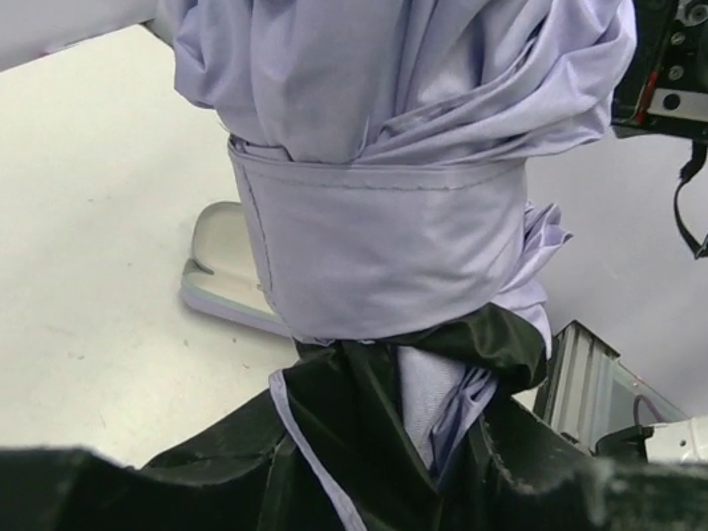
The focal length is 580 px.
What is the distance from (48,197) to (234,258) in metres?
0.18

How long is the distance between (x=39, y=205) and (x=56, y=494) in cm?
60.6

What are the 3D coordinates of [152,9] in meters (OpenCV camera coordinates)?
(-0.272, -0.348, 0.830)

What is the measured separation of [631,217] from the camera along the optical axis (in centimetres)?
72.0

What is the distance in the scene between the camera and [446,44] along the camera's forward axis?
0.08m

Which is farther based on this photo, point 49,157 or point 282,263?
point 49,157

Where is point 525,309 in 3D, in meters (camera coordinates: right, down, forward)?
(0.033, 0.009, 0.107)

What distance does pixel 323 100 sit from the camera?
8.2cm

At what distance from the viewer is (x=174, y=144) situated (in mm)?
697

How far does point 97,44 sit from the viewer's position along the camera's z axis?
741mm

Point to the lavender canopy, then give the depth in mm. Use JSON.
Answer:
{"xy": [393, 159], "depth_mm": 86}

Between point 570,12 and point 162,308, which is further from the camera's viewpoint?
point 162,308

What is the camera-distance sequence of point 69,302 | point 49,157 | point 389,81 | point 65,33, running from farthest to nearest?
point 65,33 > point 49,157 > point 69,302 > point 389,81

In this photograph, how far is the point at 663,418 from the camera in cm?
80.3

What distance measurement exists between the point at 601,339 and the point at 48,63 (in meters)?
0.81

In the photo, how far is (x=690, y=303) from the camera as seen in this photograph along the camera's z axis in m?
0.75

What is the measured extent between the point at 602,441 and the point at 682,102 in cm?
45.9

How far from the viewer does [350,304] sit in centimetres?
9.7
